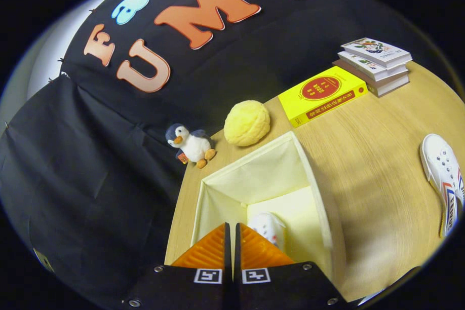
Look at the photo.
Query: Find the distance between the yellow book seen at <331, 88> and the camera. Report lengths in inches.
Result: 15.5 inches
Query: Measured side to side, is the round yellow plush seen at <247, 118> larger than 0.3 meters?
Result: nope
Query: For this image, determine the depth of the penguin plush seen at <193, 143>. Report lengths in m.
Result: 0.639 meters
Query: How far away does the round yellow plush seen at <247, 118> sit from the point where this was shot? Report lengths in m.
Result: 0.478 meters
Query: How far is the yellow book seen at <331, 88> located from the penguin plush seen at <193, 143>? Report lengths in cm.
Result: 53.7 centimeters
